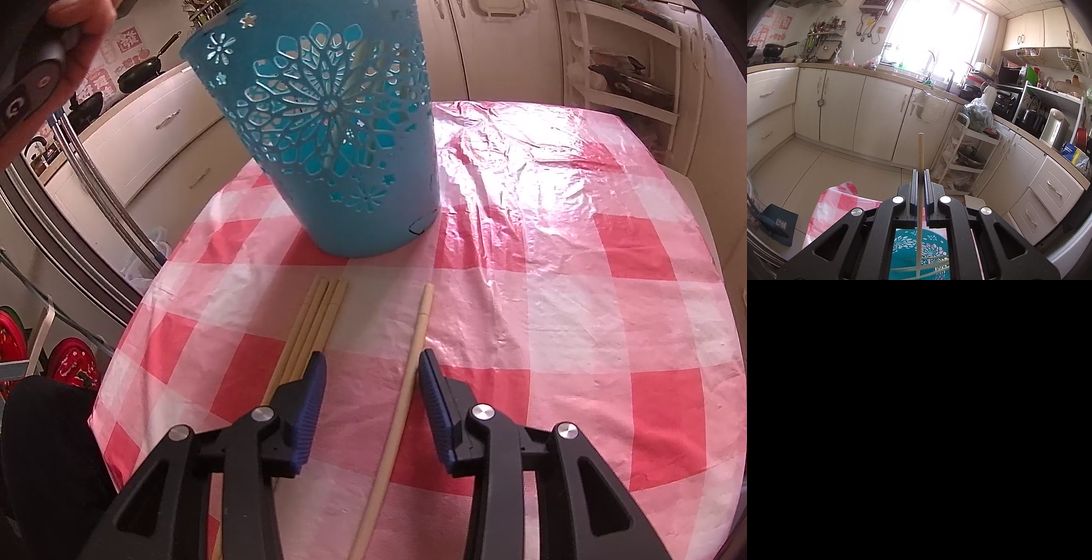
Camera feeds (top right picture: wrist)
relative depth point <954, 71> wrt the white rack cart seen at <969, 155> (m): 0.24
point <967, 185> to point <928, 28> dist (m): 1.80
camera range to point <928, 28> (m): 1.18
d(the white rack cart seen at <969, 155>, point <1013, 90>) (m): 0.85
